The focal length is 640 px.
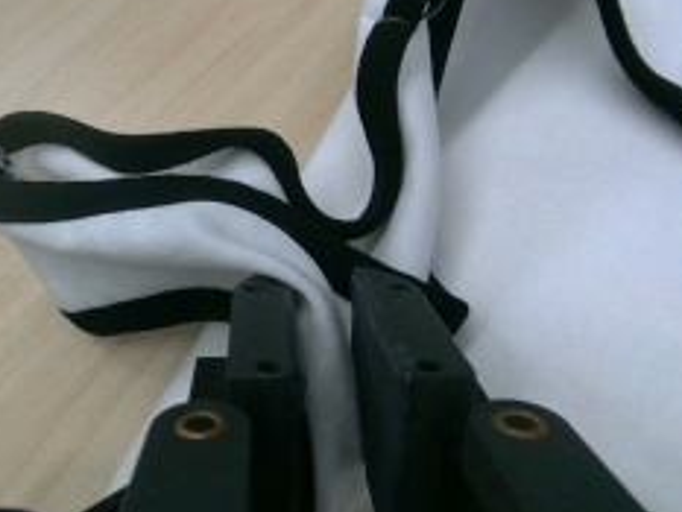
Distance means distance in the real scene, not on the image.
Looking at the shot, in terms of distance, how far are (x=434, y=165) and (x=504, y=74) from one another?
4.3cm

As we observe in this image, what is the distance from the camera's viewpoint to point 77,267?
12.3 centimetres

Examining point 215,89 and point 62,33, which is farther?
point 62,33

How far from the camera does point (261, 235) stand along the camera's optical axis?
110 mm

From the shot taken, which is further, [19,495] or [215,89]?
[215,89]

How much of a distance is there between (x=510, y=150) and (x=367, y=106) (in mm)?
36

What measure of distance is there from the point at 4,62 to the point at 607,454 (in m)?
0.224

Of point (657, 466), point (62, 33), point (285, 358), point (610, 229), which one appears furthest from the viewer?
point (62, 33)

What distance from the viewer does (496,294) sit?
13.0 cm

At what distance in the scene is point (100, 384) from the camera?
0.472 ft

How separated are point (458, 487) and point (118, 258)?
7.2cm

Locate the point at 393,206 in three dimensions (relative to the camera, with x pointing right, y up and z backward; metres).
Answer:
(0.010, 0.010, -0.126)

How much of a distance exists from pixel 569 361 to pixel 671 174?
0.145 ft

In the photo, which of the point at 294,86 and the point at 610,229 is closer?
the point at 610,229

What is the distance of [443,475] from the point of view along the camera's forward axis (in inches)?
3.05

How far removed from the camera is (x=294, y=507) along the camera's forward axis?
76mm

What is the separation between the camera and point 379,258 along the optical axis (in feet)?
0.397

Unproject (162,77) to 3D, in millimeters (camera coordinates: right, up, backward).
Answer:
(-55, 55, -191)

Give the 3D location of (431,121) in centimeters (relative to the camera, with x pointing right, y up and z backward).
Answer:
(1.7, 2.6, -12.9)

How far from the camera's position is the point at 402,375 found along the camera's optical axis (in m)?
0.076

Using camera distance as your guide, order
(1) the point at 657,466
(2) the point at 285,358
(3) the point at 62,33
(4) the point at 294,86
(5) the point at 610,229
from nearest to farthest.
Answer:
(2) the point at 285,358 < (1) the point at 657,466 < (5) the point at 610,229 < (4) the point at 294,86 < (3) the point at 62,33

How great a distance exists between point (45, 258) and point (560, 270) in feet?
0.334

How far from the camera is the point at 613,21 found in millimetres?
148
